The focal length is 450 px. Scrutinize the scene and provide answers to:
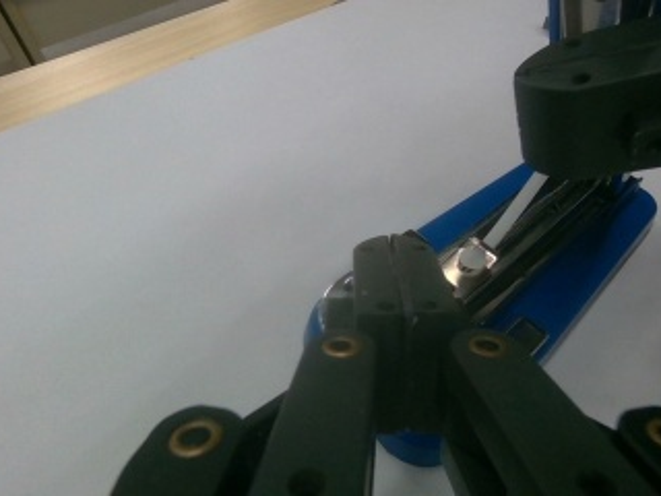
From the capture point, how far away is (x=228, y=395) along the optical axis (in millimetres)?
129

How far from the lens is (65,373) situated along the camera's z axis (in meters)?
0.14

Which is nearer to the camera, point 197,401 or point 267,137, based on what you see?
point 197,401

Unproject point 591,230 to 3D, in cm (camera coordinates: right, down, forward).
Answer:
(8.8, -0.6, 14.7)

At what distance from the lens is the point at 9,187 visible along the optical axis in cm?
18.7

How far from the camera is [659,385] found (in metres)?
0.13

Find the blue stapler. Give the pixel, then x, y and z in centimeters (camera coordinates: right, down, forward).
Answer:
(569,273), at (7.5, 0.8, 13.8)

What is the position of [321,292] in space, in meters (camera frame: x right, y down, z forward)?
(-0.003, 0.015, 0.151)

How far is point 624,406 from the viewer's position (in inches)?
4.85

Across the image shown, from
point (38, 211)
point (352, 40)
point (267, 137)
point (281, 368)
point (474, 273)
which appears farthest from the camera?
point (352, 40)

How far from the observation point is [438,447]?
113 millimetres

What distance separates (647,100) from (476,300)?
0.06m

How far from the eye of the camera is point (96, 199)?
18.2 centimetres

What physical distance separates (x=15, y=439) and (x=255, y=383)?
0.07 m

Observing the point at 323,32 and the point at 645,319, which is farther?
the point at 323,32

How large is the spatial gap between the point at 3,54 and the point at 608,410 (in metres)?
1.40

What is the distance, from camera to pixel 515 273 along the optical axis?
11.5 cm

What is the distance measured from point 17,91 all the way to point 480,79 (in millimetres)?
269
